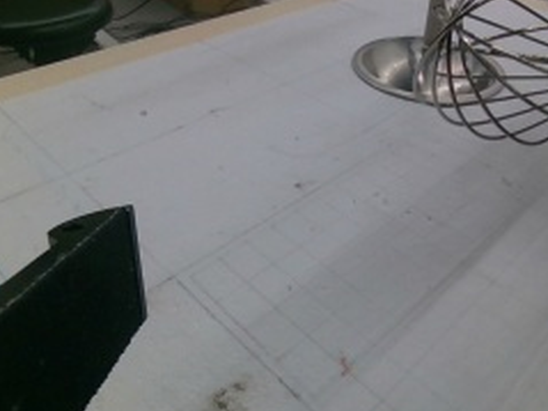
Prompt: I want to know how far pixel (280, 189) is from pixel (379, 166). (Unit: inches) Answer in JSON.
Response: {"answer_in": 2.9}

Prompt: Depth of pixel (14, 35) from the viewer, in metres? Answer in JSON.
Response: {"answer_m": 1.124}

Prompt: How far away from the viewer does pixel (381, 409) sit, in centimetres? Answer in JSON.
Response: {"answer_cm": 21.5}

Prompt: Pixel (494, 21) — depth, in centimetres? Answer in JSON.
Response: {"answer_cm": 57.5}

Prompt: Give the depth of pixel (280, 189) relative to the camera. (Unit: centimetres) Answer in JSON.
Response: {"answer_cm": 33.4}

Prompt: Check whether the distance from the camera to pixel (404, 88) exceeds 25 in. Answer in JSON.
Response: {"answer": false}

